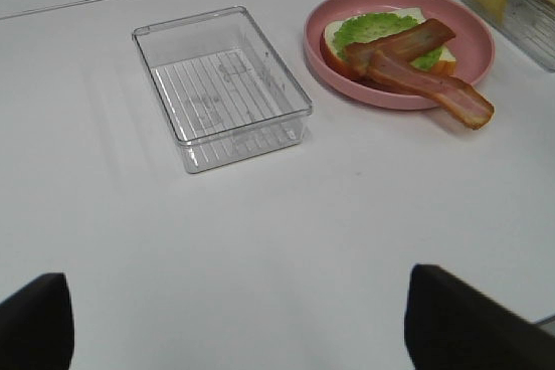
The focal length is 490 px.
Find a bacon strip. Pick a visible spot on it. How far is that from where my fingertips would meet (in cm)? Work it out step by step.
Where the fingertips would meet: at (236, 303), depth ≈ 12.1 cm
Bacon strip: at (389, 69), depth ≈ 51.3 cm
Forward = object depth − fingertip depth = 51.3 − 12.1 = 39.2 cm
Right of the fingertips ≈ 15.8 cm
Down from the fingertips ≈ -13.8 cm
Distance = √(forward² + right² + down²) = √(39.2² + 15.8² + (-13.8)²) = 44.5 cm
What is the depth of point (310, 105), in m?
0.46
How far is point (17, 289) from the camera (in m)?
0.39
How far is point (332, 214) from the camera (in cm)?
43.9
